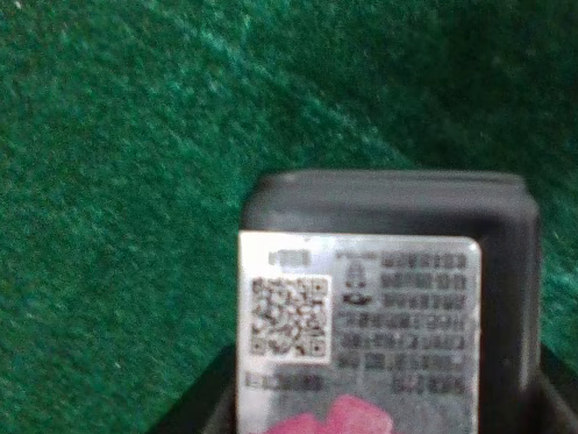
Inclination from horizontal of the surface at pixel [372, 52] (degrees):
0
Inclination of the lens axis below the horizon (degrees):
80
